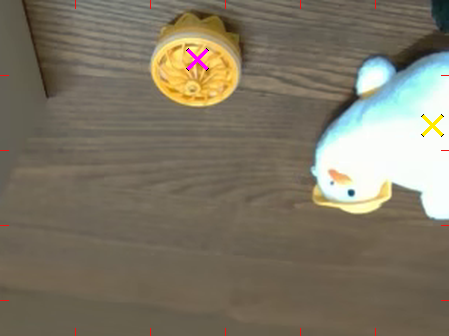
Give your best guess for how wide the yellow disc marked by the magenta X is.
4.9 cm
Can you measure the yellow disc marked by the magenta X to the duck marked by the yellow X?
12.7 cm
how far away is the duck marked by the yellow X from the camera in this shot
23.7 cm
